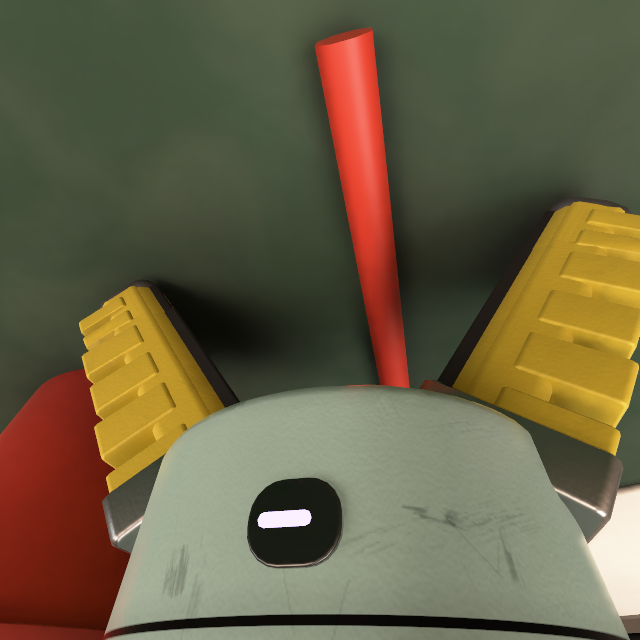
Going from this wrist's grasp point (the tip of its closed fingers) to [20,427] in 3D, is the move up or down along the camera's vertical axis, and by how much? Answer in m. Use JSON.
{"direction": "down", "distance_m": 0.051}

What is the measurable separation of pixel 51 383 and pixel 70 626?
93mm

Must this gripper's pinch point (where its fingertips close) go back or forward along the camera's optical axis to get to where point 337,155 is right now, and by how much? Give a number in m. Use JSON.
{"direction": "back", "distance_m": 0.033}

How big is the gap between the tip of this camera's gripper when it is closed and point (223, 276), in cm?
3.8

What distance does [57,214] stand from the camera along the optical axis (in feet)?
0.346

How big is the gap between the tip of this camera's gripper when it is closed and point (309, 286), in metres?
0.011

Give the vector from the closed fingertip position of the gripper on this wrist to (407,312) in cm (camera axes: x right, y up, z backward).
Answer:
(2.4, -0.9, -1.2)

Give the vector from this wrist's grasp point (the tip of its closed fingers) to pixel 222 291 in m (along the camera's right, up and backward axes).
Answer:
(-0.040, -0.002, -0.007)

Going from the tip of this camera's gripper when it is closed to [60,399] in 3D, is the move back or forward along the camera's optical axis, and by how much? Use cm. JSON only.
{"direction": "forward", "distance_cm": 2.3}

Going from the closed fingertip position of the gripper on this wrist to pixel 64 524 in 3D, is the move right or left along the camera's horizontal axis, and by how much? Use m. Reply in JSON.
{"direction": "left", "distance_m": 0.081}

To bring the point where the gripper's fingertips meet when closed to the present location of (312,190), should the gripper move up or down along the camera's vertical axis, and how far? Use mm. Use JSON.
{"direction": "up", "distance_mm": 23}

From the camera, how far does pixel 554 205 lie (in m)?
0.095

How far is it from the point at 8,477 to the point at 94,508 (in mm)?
31

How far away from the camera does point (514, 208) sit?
102 mm

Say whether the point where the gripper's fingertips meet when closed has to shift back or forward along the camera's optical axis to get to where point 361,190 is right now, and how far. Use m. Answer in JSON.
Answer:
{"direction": "back", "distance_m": 0.030}

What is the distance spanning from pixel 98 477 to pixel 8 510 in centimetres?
2.3

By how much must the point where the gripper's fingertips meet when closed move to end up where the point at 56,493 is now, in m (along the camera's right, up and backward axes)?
(-0.087, -0.065, 0.006)

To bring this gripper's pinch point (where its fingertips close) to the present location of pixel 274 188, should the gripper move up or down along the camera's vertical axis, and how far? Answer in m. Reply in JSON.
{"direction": "up", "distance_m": 0.023}

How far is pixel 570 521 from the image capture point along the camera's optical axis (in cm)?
4.5

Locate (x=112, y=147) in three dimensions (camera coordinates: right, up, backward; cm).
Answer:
(-5.2, 4.3, -9.3)
